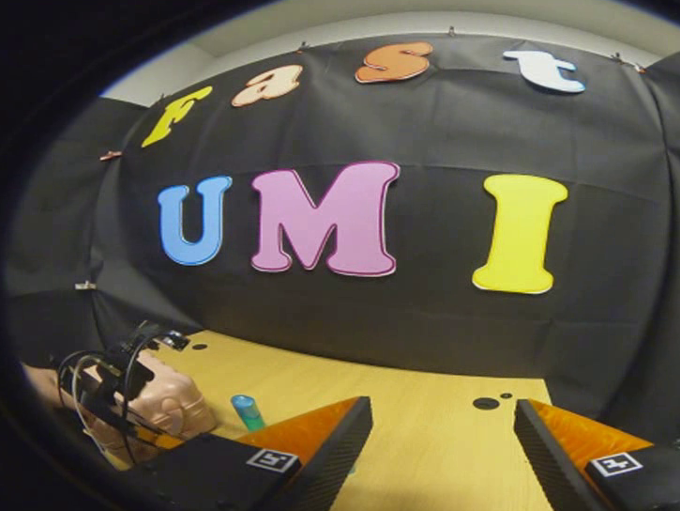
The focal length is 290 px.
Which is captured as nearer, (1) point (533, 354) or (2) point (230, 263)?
(1) point (533, 354)

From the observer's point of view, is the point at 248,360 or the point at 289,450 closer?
the point at 289,450

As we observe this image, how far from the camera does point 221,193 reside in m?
0.766

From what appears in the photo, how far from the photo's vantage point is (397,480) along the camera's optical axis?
10.60 inches

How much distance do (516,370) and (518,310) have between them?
0.579 feet

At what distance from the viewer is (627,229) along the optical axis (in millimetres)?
358

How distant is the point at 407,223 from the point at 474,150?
8.74 inches

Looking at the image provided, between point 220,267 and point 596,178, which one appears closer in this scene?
point 596,178

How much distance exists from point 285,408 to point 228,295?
444 millimetres

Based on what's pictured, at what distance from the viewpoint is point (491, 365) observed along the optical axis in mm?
530

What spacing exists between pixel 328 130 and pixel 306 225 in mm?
270

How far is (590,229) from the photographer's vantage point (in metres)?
0.403

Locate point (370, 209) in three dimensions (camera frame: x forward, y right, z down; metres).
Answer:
(0.591, 0.060, -0.110)

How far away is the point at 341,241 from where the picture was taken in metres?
0.628

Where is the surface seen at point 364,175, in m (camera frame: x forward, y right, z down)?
(0.589, 0.039, -0.196)

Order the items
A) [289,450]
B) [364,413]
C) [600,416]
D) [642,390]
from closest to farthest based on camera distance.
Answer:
[289,450] → [364,413] → [642,390] → [600,416]

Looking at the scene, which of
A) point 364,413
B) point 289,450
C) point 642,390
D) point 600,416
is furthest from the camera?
point 600,416

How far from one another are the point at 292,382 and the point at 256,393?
0.337 feet

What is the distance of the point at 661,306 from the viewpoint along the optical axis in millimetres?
305

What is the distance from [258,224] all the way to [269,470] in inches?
27.81

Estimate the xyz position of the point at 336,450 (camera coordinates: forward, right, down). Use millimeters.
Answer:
(85, -9, 81)

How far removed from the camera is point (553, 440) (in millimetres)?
60

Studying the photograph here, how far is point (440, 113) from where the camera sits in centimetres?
51.6
